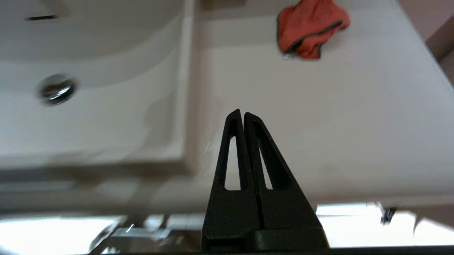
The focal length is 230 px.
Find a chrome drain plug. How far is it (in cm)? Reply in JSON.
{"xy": [57, 86], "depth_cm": 45.6}
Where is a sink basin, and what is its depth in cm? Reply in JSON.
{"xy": [114, 43], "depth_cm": 47.1}
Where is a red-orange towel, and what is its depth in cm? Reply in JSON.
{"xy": [311, 20], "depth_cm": 35.7}
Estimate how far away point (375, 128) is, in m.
0.311
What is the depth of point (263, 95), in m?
0.351
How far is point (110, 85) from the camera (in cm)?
45.1
